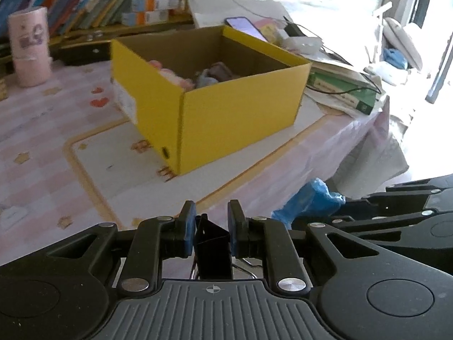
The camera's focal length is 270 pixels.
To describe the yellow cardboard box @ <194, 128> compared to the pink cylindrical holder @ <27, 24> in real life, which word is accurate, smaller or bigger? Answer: bigger
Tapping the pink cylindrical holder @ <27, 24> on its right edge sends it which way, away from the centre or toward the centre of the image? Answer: away from the centre
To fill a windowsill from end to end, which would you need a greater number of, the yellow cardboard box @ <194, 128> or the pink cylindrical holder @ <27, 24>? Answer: the pink cylindrical holder
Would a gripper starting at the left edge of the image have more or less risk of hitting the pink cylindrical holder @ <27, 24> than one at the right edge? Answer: more
